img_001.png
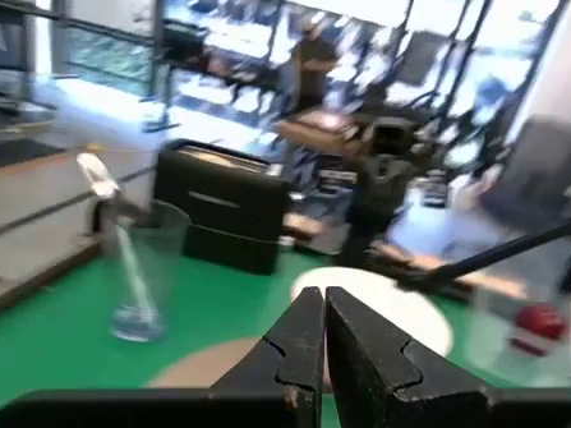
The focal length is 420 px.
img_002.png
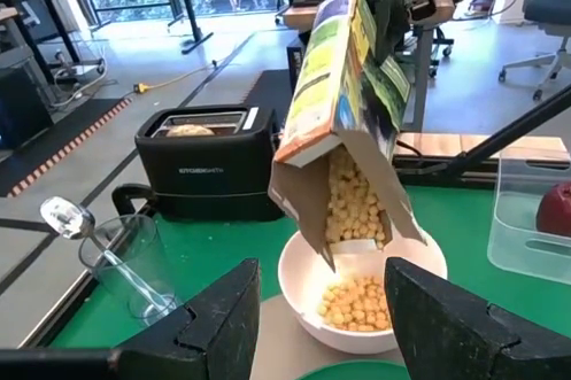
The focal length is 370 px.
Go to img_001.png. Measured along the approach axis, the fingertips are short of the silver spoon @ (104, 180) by 0.337 m.
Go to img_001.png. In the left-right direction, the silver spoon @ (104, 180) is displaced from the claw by 0.205 m to the left.
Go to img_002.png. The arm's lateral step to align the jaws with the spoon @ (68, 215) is 0.259 m to the left.
